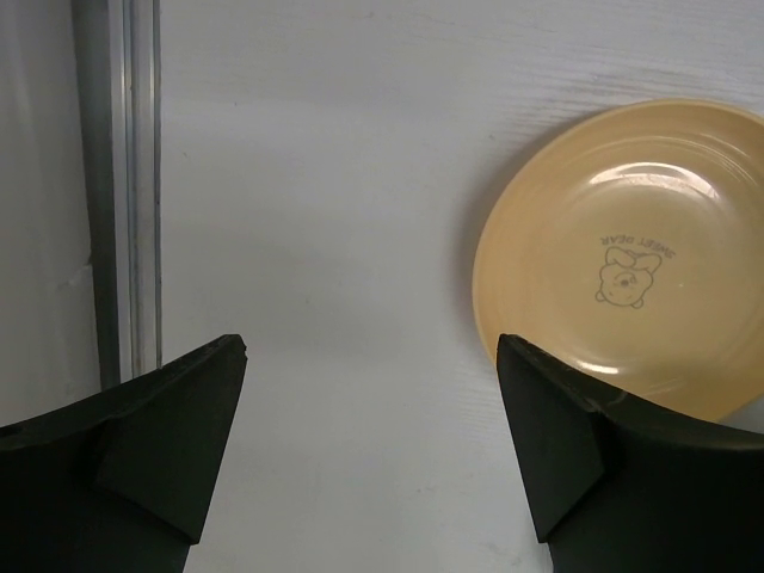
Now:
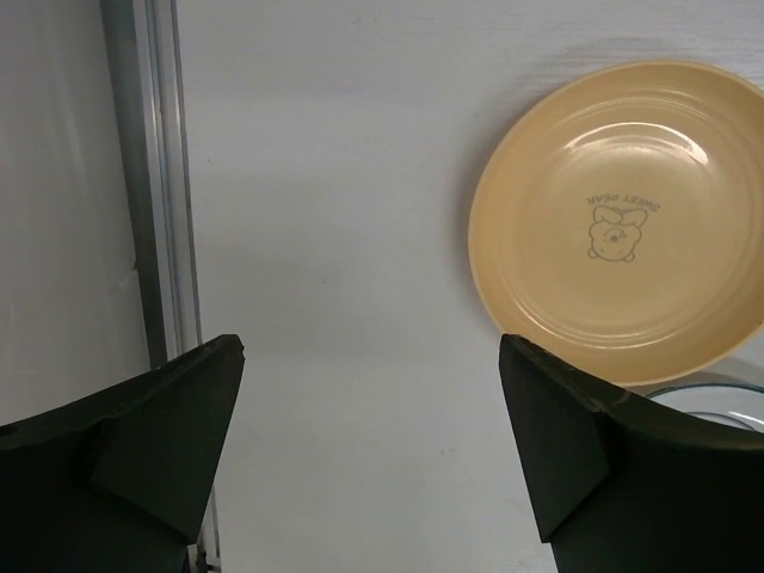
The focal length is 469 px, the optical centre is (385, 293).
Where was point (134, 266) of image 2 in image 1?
[88, 261]
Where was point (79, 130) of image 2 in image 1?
[31, 104]
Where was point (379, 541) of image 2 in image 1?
out of view
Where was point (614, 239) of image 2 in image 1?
[624, 283]
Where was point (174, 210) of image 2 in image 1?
[140, 206]
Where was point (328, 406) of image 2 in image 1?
[300, 435]
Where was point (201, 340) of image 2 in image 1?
[161, 354]
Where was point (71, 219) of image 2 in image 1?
[14, 206]
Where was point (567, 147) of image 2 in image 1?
[586, 181]
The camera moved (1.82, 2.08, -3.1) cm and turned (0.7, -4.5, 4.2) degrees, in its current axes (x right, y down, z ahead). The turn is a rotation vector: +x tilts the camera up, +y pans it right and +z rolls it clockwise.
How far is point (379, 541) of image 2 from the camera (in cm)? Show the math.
In image 1: out of view, so can't triangulate
Depth by eye: about 40.3 cm
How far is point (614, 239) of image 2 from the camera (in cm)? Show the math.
In image 1: (624, 283)
Lens distortion: small
Corrected for the turn = (624, 283) rotated by (-0.7, 4.5, -4.2) degrees = (671, 269)
Shift in x = 671 - 614 = 57 px
Pixels from centre = 671 - 385 = 286 px
Depth = (focal length * move right - pixels from centre * move ahead) / shift = (469 * 1.82 - 286 * (-3.1)) / 57 = (853.58 - (-886.6)) / 57 = 1740.18 / 57 = 30.5 cm
